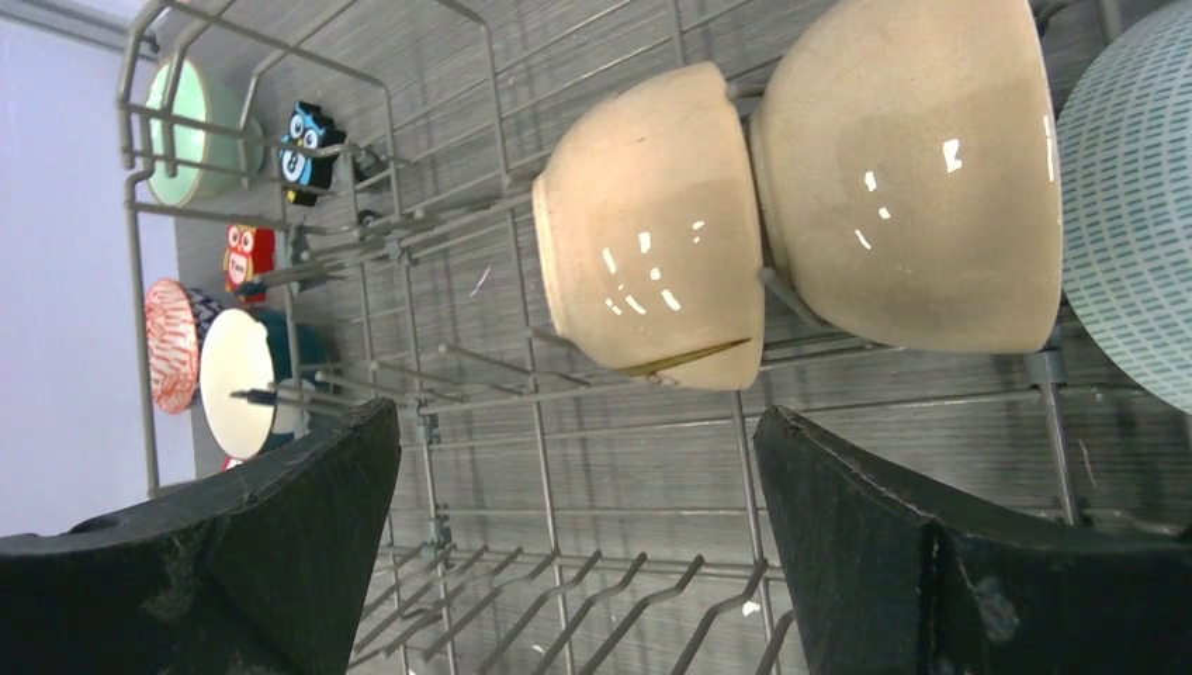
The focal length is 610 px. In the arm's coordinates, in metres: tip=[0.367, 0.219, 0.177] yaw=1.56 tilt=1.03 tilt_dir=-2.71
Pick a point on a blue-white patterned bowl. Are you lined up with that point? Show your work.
Blue-white patterned bowl: pixel (1128, 111)
Where the gripper would land if lowered straight down: (783, 388)
Offset right in the image ≈ 0.109 m
Offset up in the image ≈ 0.070 m
Image right, in the arm's axes = (cos(yaw), sin(yaw)) = (cos(1.56), sin(1.56)) = (0.011, 1.000)
Image up, in the arm's axes = (-sin(yaw), cos(yaw)) = (-1.000, 0.011)
Move = offset right · image right + offset up · image up = 0.109 · (0.011, 1.000) + 0.070 · (-1.000, 0.011) = (-0.069, 0.110) m
Target = tip + move = (0.367, 0.219) + (-0.069, 0.110) = (0.298, 0.329) m
Distance to move = √((-0.069)² + 0.110²) = 0.130 m
Lined up (within 0.02 m)? 0.130 ≥ 0.02, so no
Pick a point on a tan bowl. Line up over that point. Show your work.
Tan bowl: pixel (904, 125)
Where the gripper would land if lowered straight down: (783, 388)
Offset right in the image ≈ 0.068 m
Offset up in the image ≈ 0.069 m
Image right, in the arm's axes = (cos(yaw), sin(yaw)) = (cos(1.56), sin(1.56)) = (0.011, 1.000)
Image up, in the arm's axes = (-sin(yaw), cos(yaw)) = (-1.000, 0.011)
Move = offset right · image right + offset up · image up = 0.068 · (0.011, 1.000) + 0.069 · (-1.000, 0.011) = (-0.068, 0.069) m
Target = tip + move = (0.367, 0.219) + (-0.068, 0.069) = (0.299, 0.288) m
Distance to move = √((-0.068)² + 0.069²) = 0.097 m
Already lined up (within 0.02 m)? 0.097 ≥ 0.02, so no
